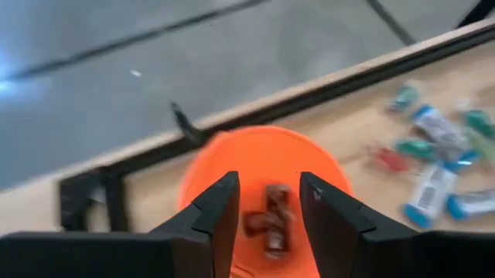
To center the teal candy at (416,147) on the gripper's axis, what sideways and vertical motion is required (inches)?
Right: 8.3 in, down: 2.5 in.
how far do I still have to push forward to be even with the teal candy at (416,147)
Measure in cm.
20.9 cm.
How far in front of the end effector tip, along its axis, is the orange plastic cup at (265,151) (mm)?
130 mm.
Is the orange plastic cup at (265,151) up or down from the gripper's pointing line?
Down.
